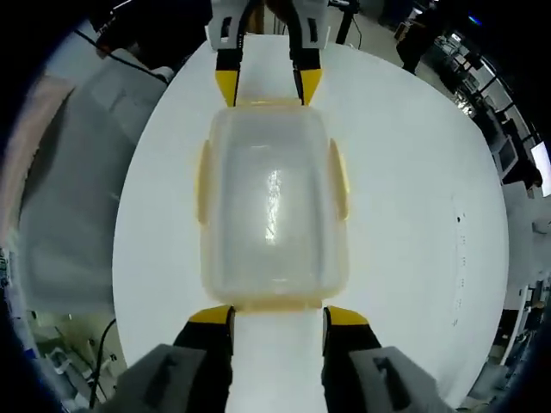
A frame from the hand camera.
* **camera depth of the spot at pixel [247, 203]:** 20.1 cm
* **the white table @ [413, 215] distance from the spot at pixel [344, 261]:** 13.5 cm
* **viewer distance to the white table @ [413, 215]:** 21.0 cm
* **shallower of the spot at pixel [316, 109] and the spot at pixel [125, 243]:** the spot at pixel [125, 243]
